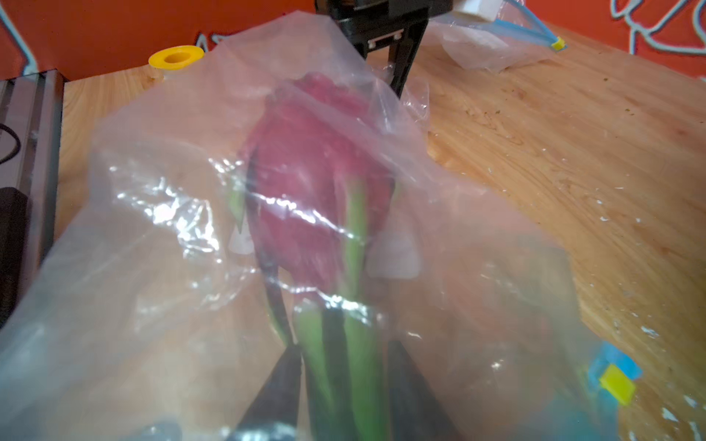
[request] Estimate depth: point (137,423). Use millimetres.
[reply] About 126 mm.
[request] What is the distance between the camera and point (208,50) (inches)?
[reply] About 15.2 in.
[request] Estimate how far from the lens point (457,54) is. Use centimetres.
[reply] About 33.6 cm.
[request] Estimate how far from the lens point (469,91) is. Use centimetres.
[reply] About 30.8 cm.
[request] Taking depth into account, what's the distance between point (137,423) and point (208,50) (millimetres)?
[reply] About 443 mm.
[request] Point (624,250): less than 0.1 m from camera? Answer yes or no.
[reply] No.
